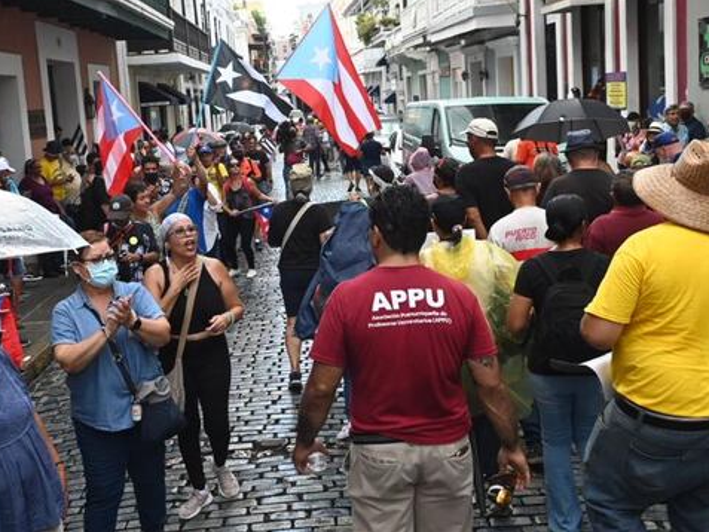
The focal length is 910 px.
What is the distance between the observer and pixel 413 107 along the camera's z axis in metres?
16.1

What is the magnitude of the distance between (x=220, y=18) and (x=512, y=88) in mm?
30679

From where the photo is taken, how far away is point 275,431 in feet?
20.2

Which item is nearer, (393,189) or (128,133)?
(393,189)

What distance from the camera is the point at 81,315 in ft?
12.9

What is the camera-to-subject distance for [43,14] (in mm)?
14089

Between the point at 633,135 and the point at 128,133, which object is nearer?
the point at 128,133

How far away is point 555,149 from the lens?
11.8 m

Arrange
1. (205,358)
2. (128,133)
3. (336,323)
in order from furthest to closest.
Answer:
(128,133), (205,358), (336,323)

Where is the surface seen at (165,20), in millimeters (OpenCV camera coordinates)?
(-3904, -5091, 18298)

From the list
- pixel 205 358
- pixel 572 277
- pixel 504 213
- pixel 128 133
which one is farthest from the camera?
pixel 128 133

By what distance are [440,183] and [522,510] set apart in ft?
8.42

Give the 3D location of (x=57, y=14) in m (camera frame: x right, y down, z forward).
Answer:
(-4.82, -4.08, 14.22)

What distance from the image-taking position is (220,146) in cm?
1065

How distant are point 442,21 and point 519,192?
20.4m

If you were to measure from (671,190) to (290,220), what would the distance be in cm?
372

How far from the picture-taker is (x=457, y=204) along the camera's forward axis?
4422 millimetres

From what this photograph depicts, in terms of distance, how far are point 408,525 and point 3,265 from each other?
24.3 ft

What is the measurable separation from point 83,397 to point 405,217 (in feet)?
5.86

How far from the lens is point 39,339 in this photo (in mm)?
8576

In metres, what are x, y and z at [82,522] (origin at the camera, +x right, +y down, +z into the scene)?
(-1.49, 1.40, 4.94)

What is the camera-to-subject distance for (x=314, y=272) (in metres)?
6.59
